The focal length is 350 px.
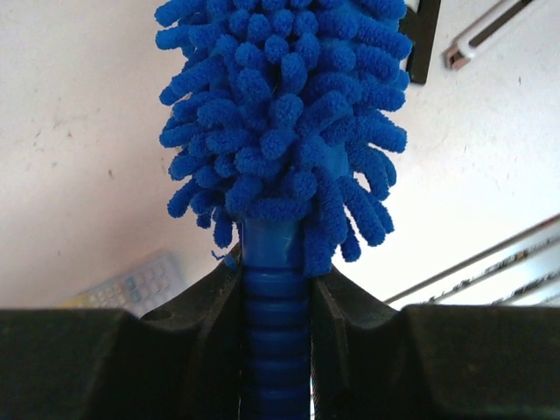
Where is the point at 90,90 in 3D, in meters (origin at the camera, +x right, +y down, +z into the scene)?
(-0.202, -0.127, 0.362)

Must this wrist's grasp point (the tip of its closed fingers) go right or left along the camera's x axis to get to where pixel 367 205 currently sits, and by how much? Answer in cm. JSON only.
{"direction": "right", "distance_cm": 3.0}

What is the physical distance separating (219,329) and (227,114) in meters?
0.064

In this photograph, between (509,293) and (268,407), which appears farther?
(509,293)

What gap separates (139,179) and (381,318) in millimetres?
329

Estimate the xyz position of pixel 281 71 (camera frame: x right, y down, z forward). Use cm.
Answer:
(0.0, -4.2, 10.4)

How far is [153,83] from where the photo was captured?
35.9cm

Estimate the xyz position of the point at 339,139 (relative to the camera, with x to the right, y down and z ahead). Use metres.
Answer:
(0.019, -0.022, 0.107)

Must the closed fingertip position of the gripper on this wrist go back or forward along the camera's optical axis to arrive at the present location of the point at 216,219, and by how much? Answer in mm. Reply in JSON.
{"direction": "back", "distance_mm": 25}

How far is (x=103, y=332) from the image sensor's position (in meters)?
0.033

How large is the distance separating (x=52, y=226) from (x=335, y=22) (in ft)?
1.187

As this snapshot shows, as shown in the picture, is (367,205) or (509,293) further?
(509,293)

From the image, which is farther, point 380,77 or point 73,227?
point 73,227

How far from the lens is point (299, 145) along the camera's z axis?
0.339 ft

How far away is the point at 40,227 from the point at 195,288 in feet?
1.123

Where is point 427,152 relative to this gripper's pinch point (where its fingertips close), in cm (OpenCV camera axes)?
(14.7, -7.4, 18.8)

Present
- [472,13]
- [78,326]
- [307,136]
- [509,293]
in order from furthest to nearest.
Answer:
1. [472,13]
2. [509,293]
3. [307,136]
4. [78,326]

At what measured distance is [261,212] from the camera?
107 millimetres

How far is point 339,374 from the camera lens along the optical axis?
0.221ft

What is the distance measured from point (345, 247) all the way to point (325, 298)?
0.107ft

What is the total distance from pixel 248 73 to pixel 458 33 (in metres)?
0.340

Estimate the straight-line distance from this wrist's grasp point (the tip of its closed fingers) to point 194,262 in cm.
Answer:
21.2

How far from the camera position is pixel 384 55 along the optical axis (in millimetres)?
110

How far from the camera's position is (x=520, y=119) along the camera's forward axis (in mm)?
335

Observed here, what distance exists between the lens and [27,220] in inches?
13.97

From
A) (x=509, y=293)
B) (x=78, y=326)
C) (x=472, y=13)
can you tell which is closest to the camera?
(x=78, y=326)

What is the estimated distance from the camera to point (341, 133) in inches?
4.20
